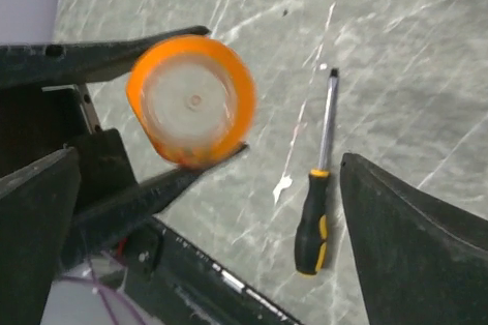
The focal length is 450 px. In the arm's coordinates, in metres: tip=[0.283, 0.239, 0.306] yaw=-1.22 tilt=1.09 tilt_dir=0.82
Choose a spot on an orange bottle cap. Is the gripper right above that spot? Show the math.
Orange bottle cap: at (190, 95)
Spot straight below the gripper: (452, 138)
Offset right in the picture ≈ -0.026 m
Offset up in the picture ≈ 0.023 m
Picture right, in the arm's axes = (cos(yaw), sin(yaw)) = (cos(-1.22), sin(-1.22)) = (0.344, -0.939)
Picture up, in the arm's axes = (-sin(yaw), cos(yaw)) = (0.939, 0.344)
Move = offset right * picture right + offset up * picture up = -0.026 * (0.344, -0.939) + 0.023 * (0.939, 0.344) = (0.013, 0.032) m
New position = tip + move = (0.283, 0.239) + (0.013, 0.032) = (0.296, 0.271) m
Length of the move = sqrt(0.013^2 + 0.032^2) = 0.035 m
Lined up (within 0.02 m)? 0.035 >= 0.02, so no
